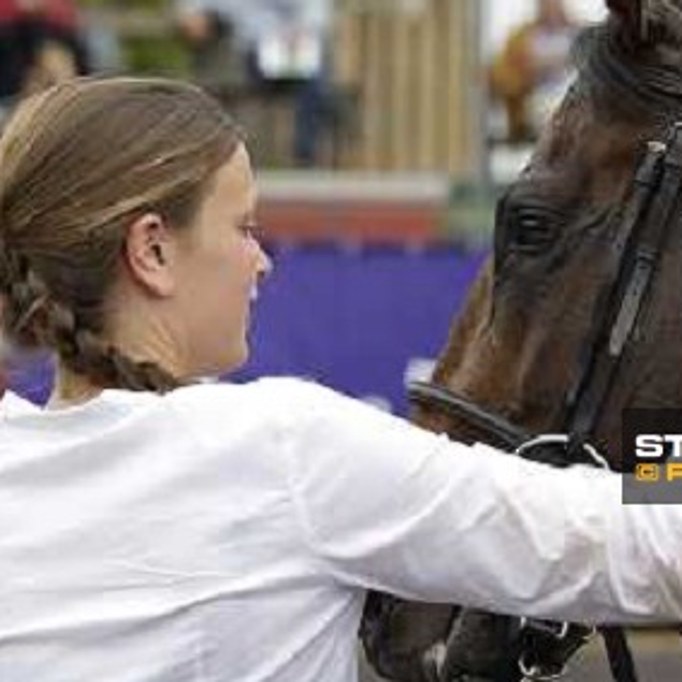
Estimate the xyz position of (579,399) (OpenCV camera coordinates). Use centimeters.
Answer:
(26, 6, 299)

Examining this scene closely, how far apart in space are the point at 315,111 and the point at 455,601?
34.3ft

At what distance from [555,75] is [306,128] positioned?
2.63m

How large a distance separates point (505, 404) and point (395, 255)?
7.00 m

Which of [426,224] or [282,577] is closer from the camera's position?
[282,577]

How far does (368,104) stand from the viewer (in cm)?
1350

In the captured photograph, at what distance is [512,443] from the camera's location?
9.89ft

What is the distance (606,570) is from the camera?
238 centimetres

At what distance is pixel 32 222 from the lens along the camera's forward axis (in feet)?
7.83

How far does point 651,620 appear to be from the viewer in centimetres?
244

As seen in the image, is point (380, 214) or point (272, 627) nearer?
point (272, 627)

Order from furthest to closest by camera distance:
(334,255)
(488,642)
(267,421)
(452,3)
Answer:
(452,3), (334,255), (488,642), (267,421)

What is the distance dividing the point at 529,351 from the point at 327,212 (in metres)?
8.43

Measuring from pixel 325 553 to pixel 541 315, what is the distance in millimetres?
778

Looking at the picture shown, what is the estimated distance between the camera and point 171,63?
1380 centimetres

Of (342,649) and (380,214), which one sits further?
(380,214)

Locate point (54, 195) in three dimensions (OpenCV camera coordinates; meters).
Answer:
(-0.25, -0.12, 2.38)

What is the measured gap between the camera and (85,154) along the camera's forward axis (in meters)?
2.37

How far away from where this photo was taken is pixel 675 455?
9.07ft

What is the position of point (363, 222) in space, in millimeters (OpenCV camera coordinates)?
(95, -494, 11435)

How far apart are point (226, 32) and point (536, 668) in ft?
33.4

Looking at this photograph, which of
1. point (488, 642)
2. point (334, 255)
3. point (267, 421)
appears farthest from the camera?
point (334, 255)

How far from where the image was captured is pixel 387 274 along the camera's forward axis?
999cm
